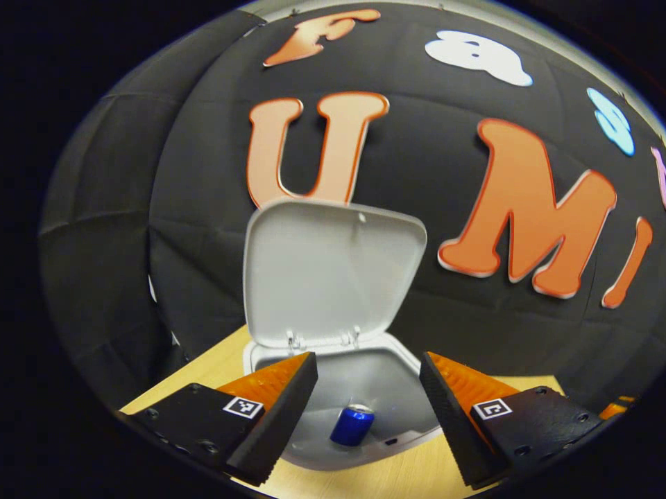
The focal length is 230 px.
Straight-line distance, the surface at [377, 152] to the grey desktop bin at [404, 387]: 45.7 centimetres.
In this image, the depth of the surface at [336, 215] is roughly 21.5 centimetres.
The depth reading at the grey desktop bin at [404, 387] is 27.7 centimetres.
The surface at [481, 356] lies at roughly 41.8 centimetres from the camera.
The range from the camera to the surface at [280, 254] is 21.6 centimetres.
